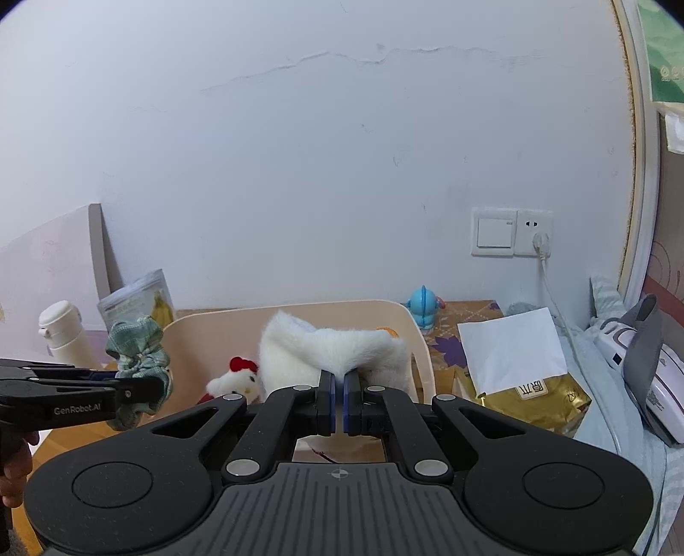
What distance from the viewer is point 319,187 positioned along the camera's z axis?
51.4 cm

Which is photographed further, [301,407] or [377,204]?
[377,204]

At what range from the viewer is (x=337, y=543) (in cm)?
3.8

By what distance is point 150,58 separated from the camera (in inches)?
16.02

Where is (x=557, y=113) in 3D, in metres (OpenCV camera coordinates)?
(0.385, -0.331, 0.392)

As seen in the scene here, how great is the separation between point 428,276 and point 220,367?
15.19 inches

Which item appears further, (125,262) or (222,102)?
(125,262)

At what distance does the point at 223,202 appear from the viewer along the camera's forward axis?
1.772 feet

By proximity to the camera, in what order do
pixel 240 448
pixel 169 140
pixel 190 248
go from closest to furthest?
1. pixel 240 448
2. pixel 169 140
3. pixel 190 248

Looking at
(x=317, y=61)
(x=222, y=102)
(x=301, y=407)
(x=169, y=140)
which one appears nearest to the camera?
(x=301, y=407)

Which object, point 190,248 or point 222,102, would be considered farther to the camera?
point 190,248

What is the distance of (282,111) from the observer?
45.8 centimetres

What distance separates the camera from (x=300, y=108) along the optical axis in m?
0.454

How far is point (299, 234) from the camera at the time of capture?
0.556 metres

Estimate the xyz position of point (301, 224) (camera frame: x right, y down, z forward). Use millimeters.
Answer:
(-66, -134, 547)

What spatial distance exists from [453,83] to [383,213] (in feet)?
0.852

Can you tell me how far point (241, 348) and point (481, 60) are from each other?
0.581m

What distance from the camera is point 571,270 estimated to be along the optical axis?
1.714ft

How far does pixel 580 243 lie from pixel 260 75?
2.195 ft

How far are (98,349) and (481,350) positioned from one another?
0.794 meters

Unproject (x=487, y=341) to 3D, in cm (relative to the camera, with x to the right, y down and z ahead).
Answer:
(15.4, 4.2, 30.5)

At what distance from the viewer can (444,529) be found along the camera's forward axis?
0.040m

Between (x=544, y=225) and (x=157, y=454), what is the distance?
0.628m
